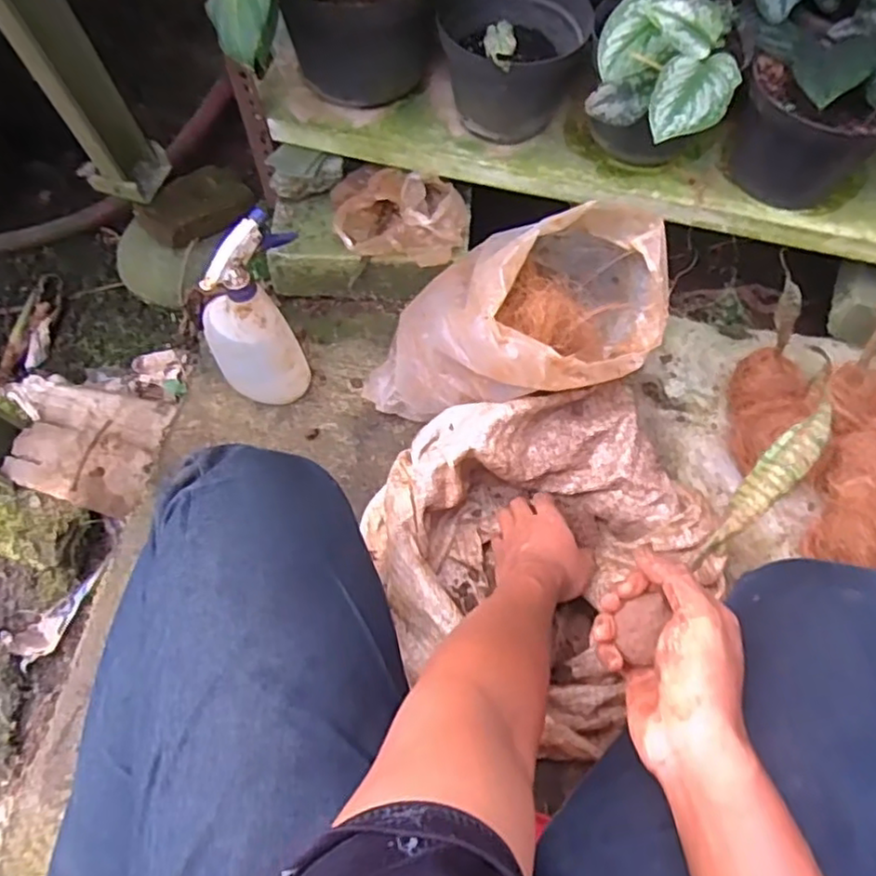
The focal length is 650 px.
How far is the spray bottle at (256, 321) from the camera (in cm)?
73.2
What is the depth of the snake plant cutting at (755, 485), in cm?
41.9
